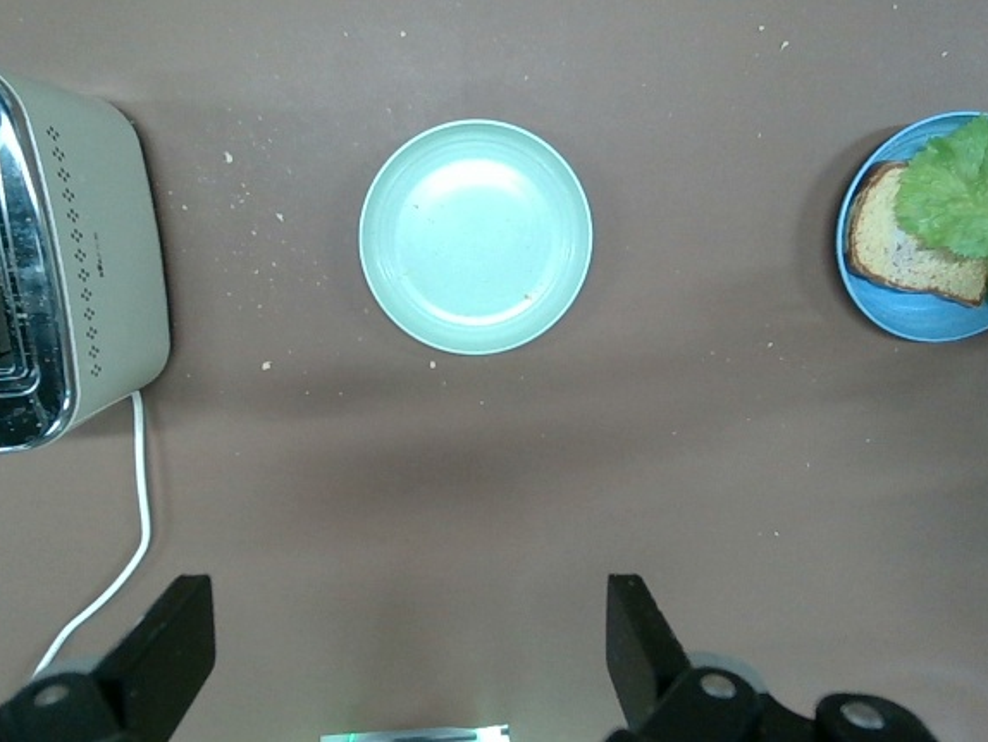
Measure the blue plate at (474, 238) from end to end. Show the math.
Real span ≈ 19.9 cm
Endpoints: (475, 121), (475, 353)
Span in pixels = 353 - 121 = 232 px
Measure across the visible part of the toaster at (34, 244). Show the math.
Real span ≈ 23.6 cm
Endpoints: (34, 81), (34, 446)
Span in pixels = 446 - 81 = 365 px
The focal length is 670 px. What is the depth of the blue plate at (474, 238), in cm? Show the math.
Depth = focal length * real span / span in pixels = 670 * 19.9 / 232 = 57.5 cm
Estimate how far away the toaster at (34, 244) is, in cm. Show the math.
Depth = focal length * real span / span in pixels = 670 * 23.6 / 365 = 43.3 cm
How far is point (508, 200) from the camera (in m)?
0.578
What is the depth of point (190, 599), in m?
0.137
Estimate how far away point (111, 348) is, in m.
0.479
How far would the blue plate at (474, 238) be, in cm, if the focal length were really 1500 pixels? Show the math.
Depth = focal length * real span / span in pixels = 1500 * 19.9 / 232 = 128.7 cm
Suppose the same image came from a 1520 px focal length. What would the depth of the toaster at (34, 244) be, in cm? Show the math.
Depth = focal length * real span / span in pixels = 1520 * 23.6 / 365 = 98.3 cm
